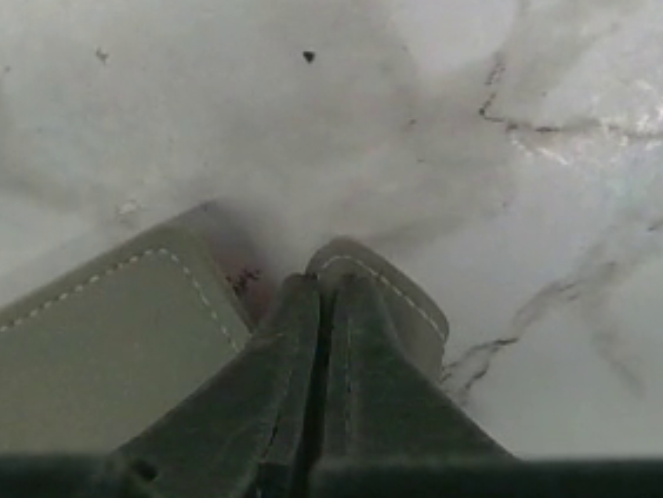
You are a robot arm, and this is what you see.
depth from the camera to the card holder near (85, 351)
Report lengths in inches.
6.6
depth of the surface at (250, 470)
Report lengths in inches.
3.0
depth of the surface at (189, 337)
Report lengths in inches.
6.5
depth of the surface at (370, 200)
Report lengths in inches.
6.0
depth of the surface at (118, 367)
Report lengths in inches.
6.6
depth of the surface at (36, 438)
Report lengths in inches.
6.8
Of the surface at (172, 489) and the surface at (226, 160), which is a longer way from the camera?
surface at (226, 160)
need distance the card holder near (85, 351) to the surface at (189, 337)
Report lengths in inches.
0.7
